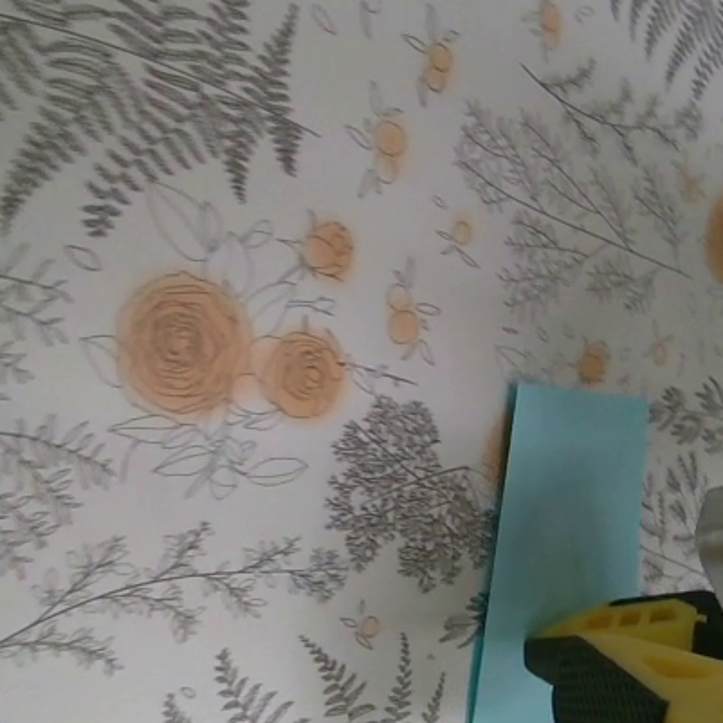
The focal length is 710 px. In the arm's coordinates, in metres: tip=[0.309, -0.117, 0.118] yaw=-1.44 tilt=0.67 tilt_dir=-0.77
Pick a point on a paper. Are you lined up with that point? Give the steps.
Paper: pixel (563, 538)
Going straight down, the gripper lands at: (59, 527)
Error right in the picture ≈ 0.205 m
Error up in the picture ≈ -0.030 m
Picture right, in the arm's axes = (cos(yaw), sin(yaw)) = (cos(-1.44), sin(-1.44)) = (0.130, -0.991)
Picture up, in the arm's axes = (-sin(yaw), cos(yaw)) = (0.991, 0.130)
Move = error right * picture right + error up * picture up = 0.205 * (0.130, -0.991) + (-0.030) * (0.991, 0.130) = (-0.003, -0.207) m
New position = tip + move = (0.309, -0.117) + (-0.003, -0.207) = (0.306, -0.324) m
Distance to move = sqrt((-0.003)^2 + (-0.207)^2) = 0.207 m
Lined up (within 0.02 m)? 0.207 >= 0.02, so no
